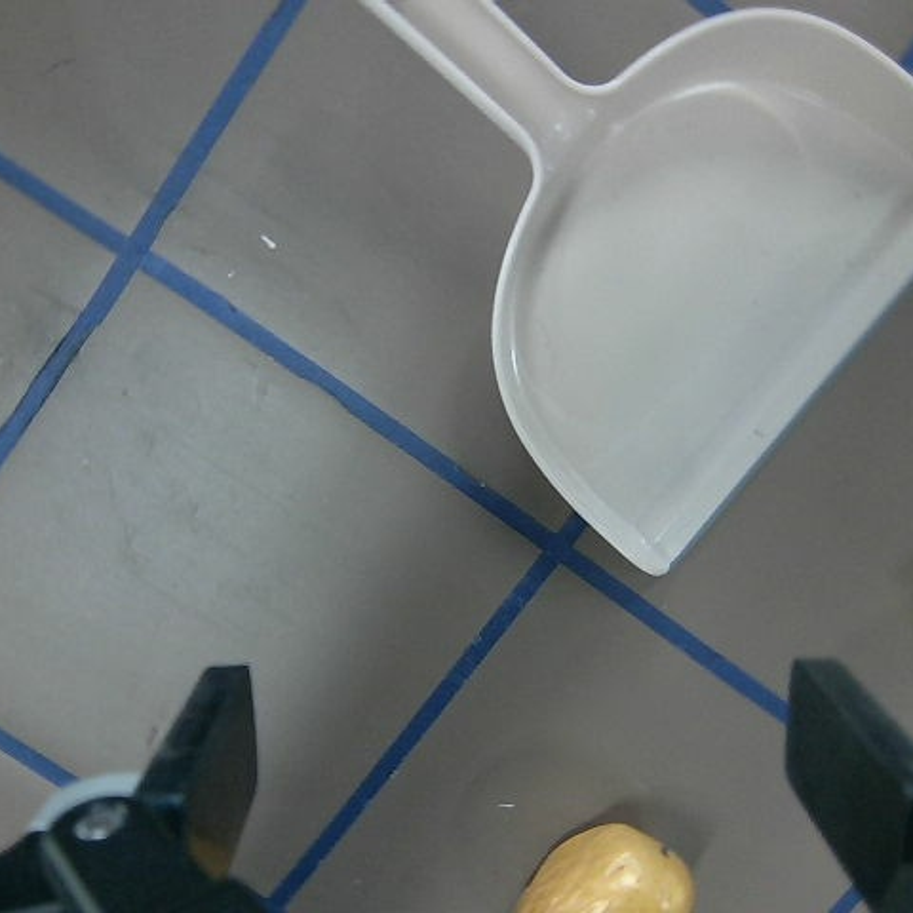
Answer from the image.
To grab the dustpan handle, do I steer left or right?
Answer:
left
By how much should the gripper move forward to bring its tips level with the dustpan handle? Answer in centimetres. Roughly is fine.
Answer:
approximately 22 cm
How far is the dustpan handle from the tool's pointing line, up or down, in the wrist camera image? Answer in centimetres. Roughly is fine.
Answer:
up: 16 cm
